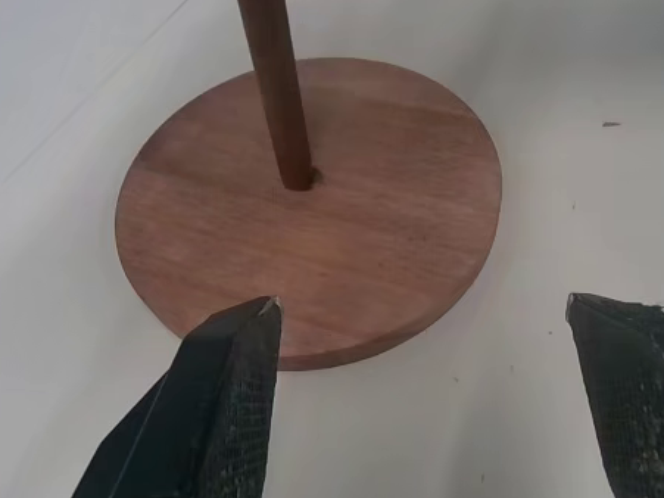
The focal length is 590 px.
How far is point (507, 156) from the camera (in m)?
0.229
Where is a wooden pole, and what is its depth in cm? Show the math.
Location: (270, 44)
Endpoints: (249, 51), (290, 41)
Size in the image = √((290 - 249)² + (51 - 41)²) = 42 px
Real size ≈ 1.2 cm
Distance = focal length · real size / size in the image = 590 · 1.2 / 42 = 16.9 cm
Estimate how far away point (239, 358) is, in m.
0.077
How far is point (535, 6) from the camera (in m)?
0.284
